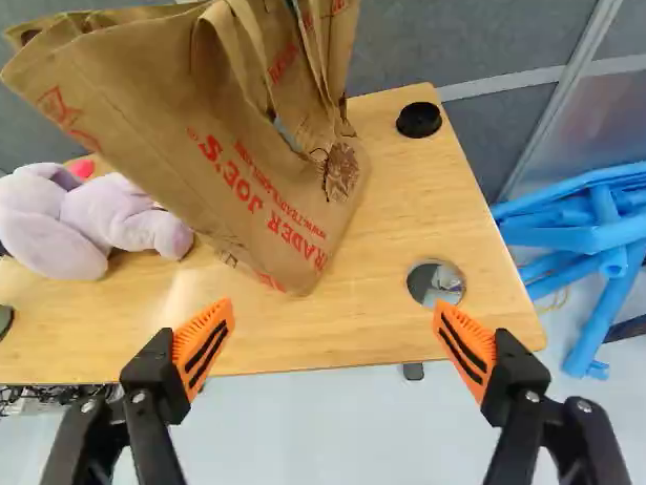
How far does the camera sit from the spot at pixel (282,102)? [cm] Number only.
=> 30.6
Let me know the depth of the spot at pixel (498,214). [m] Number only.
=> 0.954
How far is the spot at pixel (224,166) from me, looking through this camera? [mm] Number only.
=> 236
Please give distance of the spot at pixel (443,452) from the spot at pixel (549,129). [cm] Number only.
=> 107.5
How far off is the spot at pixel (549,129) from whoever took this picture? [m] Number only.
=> 0.738
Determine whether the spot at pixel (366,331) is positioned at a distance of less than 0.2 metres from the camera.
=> No
